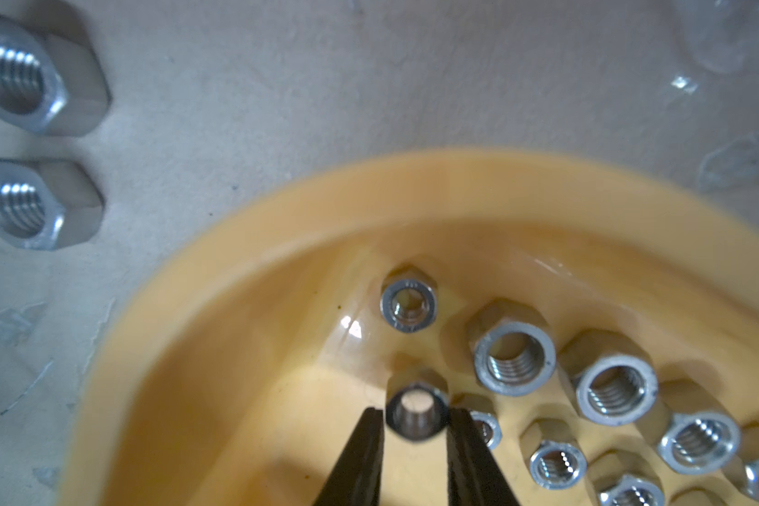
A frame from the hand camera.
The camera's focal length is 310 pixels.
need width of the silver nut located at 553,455 The silver nut located at 553,455 has a width of 1.9 centimetres.
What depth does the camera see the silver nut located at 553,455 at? The distance between the lens and the silver nut located at 553,455 is 11.0 centimetres.
